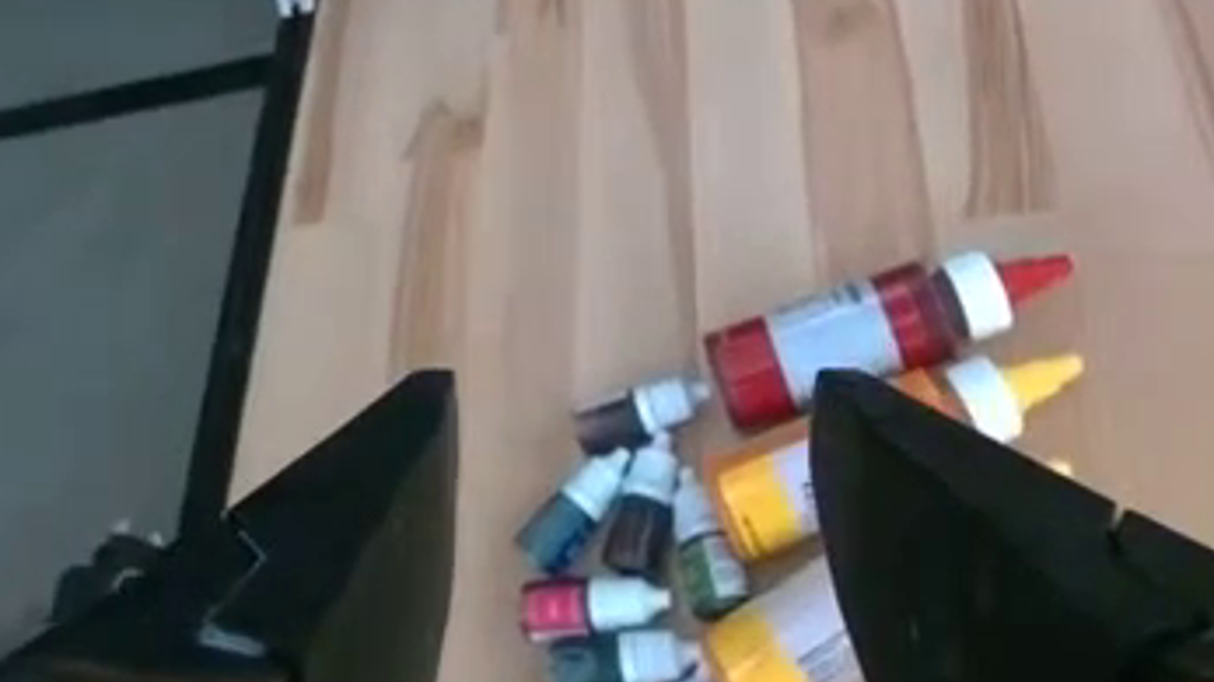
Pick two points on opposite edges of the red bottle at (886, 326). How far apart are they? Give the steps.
Actual span ~ 11.9 cm
Edge pixels: (720, 386), (1069, 262)
Apparent span = sqrt((1069 - 720)**2 + (386 - 262)**2) = 370 px
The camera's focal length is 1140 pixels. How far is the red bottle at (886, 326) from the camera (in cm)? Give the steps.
Depth = focal length * actual span / apparent span = 1140 * 11.9 / 370 = 36.7 cm
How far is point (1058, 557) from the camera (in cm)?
7.1
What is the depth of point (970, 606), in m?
0.081
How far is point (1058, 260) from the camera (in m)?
0.364
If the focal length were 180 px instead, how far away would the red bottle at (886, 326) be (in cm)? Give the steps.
Depth = focal length * actual span / apparent span = 180 * 11.9 / 370 = 5.8 cm
